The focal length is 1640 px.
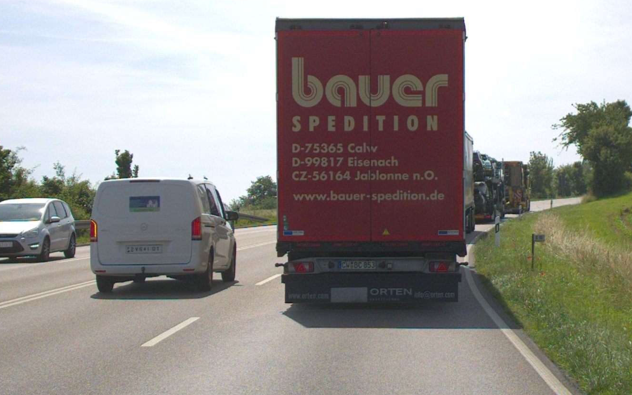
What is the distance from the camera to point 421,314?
21.1 meters

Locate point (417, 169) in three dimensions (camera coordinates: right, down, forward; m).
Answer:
(1.34, -0.37, 21.53)

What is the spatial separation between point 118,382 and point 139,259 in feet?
37.6

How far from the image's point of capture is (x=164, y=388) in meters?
13.3

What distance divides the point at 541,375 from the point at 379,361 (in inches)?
69.6

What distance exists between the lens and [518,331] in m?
18.7

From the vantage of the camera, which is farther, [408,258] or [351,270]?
[408,258]

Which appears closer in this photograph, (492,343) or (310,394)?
(310,394)

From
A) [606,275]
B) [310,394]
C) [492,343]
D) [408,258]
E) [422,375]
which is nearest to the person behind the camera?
[310,394]

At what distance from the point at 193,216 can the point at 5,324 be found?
5.45m

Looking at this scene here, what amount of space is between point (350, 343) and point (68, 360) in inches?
127

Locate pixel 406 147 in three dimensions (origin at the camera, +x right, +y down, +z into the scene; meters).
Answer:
(1.19, -0.65, 21.52)

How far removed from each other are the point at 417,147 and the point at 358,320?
2665 millimetres

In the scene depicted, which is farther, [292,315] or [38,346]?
[292,315]

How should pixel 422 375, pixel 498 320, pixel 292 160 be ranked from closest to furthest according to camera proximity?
pixel 422 375
pixel 498 320
pixel 292 160

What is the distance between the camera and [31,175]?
61.5m

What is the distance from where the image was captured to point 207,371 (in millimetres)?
14420

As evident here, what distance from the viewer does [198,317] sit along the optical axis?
21.0m

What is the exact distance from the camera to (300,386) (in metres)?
13.3

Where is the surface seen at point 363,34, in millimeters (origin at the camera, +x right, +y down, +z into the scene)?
(627, -2146, 21651)

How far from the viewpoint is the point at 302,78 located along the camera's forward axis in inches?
853

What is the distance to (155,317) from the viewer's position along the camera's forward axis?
2112cm

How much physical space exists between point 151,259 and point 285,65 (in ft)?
16.5
